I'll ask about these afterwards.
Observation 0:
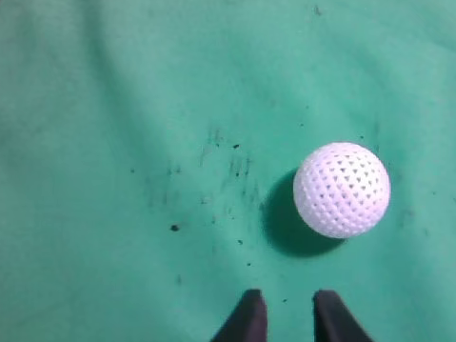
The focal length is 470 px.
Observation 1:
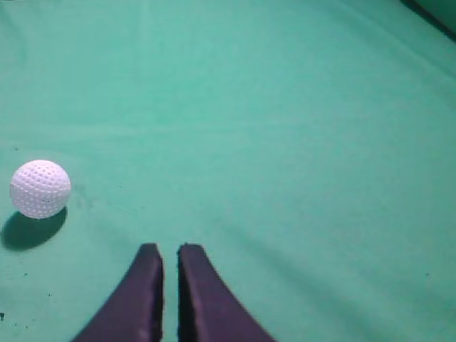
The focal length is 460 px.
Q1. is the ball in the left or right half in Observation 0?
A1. right

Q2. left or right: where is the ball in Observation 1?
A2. left

